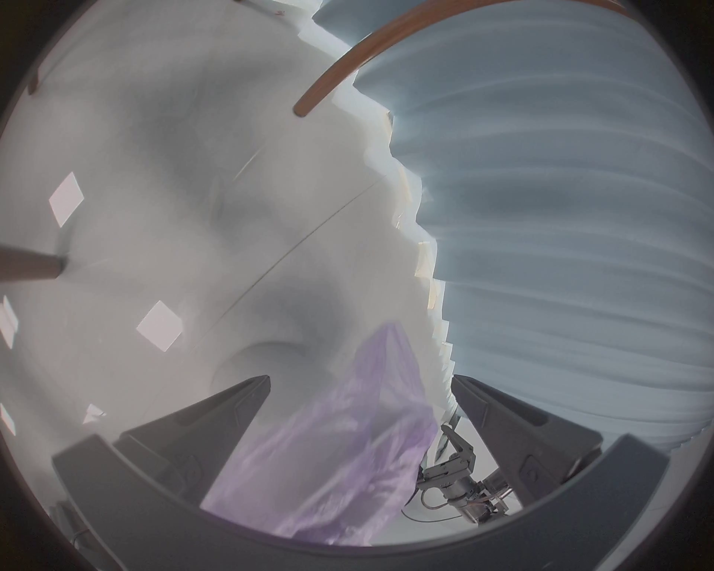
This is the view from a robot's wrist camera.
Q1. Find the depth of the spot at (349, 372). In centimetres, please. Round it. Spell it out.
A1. Forty-four centimetres.

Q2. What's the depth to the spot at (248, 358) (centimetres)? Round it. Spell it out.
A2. Twenty-seven centimetres.

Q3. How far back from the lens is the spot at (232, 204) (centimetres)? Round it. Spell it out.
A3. Twenty-three centimetres.

